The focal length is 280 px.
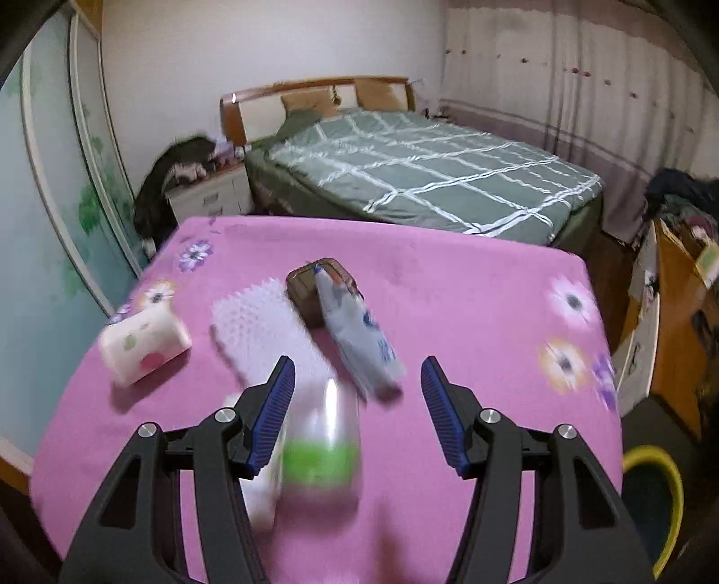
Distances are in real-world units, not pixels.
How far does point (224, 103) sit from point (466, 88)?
8.559ft

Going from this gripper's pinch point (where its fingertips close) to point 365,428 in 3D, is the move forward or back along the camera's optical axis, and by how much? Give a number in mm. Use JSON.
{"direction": "forward", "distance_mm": 63}

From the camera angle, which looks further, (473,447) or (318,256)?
(318,256)

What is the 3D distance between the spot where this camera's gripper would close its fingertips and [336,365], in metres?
0.11

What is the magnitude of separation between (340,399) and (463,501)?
117 mm

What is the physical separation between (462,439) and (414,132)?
2.21m

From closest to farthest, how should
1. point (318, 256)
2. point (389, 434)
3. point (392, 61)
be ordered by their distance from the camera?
point (389, 434) < point (318, 256) < point (392, 61)

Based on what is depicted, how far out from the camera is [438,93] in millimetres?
2652

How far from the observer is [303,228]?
372mm

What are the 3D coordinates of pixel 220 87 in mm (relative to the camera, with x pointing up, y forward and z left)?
(1642, 1531, 1081)

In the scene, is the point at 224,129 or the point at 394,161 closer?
the point at 394,161

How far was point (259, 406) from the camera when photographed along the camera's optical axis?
3.24 inches

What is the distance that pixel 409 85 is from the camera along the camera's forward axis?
2.35 meters

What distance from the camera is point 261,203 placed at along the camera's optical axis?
1760 mm

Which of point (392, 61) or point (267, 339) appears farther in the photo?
point (392, 61)

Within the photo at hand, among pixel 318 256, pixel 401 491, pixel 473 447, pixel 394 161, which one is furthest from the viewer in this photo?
pixel 394 161

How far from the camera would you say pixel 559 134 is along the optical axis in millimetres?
1836

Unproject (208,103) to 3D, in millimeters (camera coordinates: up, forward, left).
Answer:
(1515, 1561, 1176)

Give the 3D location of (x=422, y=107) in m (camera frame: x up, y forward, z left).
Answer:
(2.229, 2.677, -0.787)

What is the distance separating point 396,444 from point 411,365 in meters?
0.07

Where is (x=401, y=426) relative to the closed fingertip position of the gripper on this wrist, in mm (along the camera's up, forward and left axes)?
(-64, 61, -33)

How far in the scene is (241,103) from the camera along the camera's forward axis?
5.462ft

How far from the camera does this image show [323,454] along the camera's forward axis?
13.6 cm

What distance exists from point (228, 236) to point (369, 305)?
0.829ft

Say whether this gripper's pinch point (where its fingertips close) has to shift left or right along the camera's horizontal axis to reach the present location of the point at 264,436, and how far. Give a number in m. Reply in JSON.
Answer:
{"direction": "left", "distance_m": 0.029}

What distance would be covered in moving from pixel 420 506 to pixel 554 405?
0.470 ft

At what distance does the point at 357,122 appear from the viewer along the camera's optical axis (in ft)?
6.19
